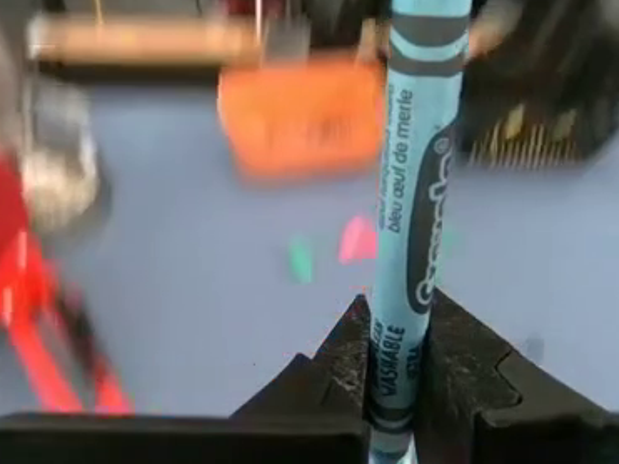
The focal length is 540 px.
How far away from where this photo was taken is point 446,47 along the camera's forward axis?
6.0cm

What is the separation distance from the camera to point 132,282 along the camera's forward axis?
414mm

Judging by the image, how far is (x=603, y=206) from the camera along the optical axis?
0.491 metres

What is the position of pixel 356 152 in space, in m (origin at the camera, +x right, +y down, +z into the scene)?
(0.043, -0.074, 0.498)

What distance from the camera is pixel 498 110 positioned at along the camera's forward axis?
22.94 inches

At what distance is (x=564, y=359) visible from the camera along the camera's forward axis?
1.226 ft

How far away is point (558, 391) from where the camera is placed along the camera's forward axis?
0.212 ft

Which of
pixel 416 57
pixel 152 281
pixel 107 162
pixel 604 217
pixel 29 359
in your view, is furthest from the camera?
pixel 107 162

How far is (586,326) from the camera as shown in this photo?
0.394 meters

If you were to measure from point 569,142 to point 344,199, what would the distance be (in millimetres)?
229

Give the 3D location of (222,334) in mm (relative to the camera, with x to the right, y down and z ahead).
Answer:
(-61, 72, 382)

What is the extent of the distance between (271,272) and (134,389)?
0.131 meters

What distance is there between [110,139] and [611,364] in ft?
1.584

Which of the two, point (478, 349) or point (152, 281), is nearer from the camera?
point (478, 349)

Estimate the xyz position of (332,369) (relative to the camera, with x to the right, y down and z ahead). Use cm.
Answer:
(0.3, 1.8, 6.9)

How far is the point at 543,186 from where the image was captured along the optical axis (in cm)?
51.0

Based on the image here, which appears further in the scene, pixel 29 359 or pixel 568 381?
pixel 568 381

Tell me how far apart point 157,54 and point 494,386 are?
2.200 ft

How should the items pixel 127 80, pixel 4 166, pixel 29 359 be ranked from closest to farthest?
pixel 29 359 < pixel 4 166 < pixel 127 80

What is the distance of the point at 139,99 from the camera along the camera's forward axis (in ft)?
1.975

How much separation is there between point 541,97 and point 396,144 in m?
0.573

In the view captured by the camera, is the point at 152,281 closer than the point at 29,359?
No

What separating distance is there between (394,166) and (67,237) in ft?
1.375
